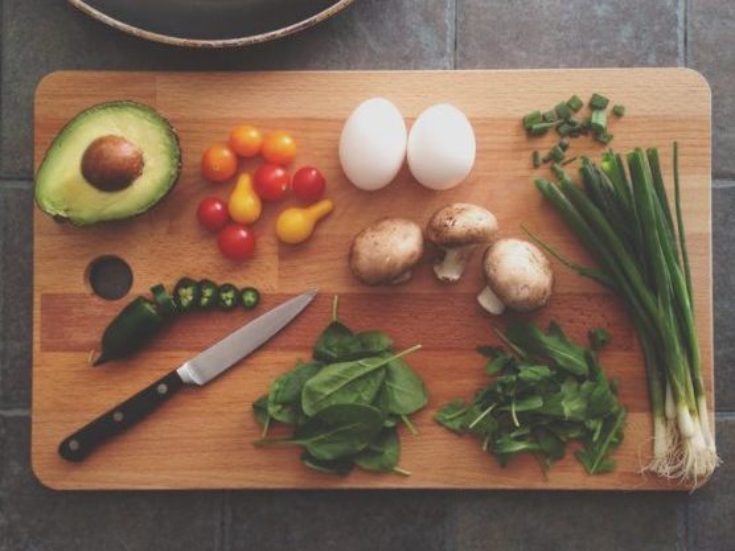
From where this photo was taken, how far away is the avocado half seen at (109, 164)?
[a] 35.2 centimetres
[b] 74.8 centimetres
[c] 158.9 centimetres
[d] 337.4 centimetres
[b]
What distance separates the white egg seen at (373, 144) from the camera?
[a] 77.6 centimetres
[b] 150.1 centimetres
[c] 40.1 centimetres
[a]
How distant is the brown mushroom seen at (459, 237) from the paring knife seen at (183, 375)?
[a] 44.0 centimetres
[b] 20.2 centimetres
[b]
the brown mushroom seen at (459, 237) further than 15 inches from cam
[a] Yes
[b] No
[a]
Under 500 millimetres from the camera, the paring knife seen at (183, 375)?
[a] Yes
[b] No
[b]
